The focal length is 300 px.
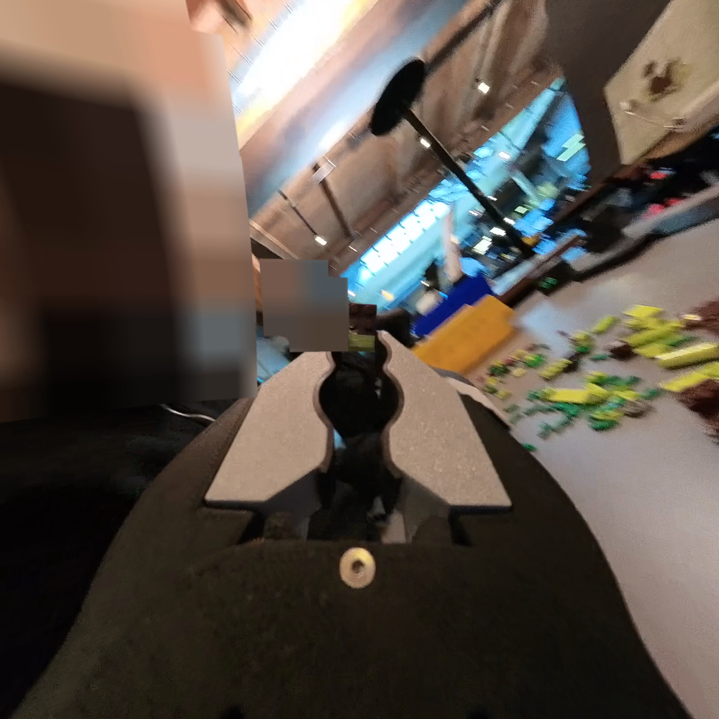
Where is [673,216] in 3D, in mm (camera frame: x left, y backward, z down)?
(-611, -587, -279)

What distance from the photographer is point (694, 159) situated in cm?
184.2

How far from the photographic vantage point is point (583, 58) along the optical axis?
0.406 m

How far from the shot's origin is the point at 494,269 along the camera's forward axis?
13.763 feet

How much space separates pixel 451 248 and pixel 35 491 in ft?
5.429

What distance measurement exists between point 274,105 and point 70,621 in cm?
273.6

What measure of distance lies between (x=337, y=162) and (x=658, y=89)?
4353mm

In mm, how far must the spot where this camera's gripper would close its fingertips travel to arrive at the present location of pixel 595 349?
341

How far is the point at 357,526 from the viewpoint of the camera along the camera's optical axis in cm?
34.2

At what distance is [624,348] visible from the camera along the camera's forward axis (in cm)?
28.4

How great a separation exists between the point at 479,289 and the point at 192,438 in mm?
1006

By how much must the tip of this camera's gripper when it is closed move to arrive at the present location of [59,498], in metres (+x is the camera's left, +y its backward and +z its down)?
(0.197, -0.046, 0.106)

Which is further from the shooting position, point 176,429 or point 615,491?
point 176,429

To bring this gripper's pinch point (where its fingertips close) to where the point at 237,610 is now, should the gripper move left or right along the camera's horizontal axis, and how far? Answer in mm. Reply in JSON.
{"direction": "left", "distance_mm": 18}

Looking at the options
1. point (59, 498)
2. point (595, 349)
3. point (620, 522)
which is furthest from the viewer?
point (595, 349)

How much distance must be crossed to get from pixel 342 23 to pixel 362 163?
2.793 metres

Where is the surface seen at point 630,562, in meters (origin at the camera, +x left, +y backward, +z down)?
(-0.129, -0.144, 0.097)

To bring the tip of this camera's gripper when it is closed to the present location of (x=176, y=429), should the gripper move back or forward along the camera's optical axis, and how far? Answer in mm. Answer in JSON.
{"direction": "forward", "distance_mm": 143}

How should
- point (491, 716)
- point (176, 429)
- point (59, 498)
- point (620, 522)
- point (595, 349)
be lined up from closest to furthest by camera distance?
point (491, 716) < point (620, 522) < point (59, 498) < point (176, 429) < point (595, 349)

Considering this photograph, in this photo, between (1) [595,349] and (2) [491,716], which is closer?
(2) [491,716]

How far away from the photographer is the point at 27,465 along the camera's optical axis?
202 millimetres

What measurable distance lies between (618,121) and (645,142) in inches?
2.10

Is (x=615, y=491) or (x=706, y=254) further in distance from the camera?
(x=706, y=254)

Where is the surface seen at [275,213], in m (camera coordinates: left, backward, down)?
(1.136, -4.095, -1.980)

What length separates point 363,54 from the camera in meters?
2.279

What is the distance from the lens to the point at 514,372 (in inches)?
18.33

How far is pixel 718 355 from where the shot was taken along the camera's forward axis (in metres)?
0.211
